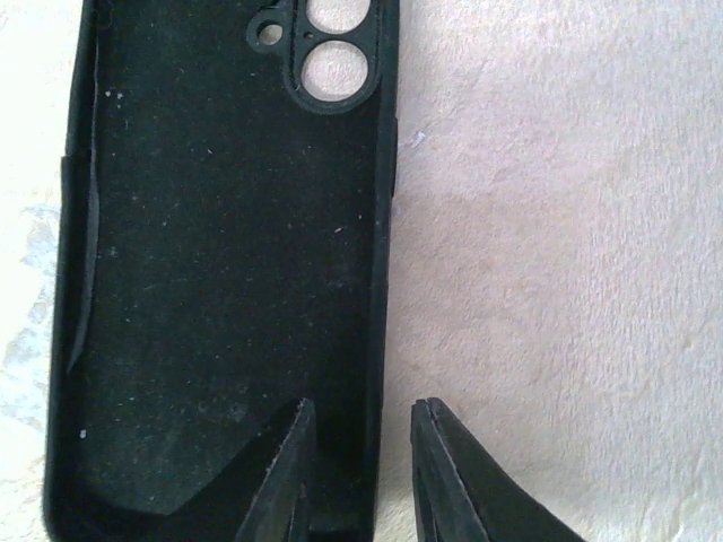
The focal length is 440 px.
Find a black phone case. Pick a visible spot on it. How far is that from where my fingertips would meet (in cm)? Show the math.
Where the fingertips would meet: at (364, 422), depth ≈ 9.6 cm
Black phone case: at (221, 294), depth ≈ 10.4 cm
Ahead = object depth − fingertip depth = 10.4 − 9.6 = 0.8 cm
Right of the fingertips ≈ -3.3 cm
Down from the fingertips ≈ -2.7 cm
Total distance = √(ahead² + right² + down²) = √(0.8² + (-3.3)² + (-2.7)²) = 4.3 cm
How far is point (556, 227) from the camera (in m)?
0.101
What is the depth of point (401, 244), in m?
0.105
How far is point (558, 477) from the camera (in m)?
0.098
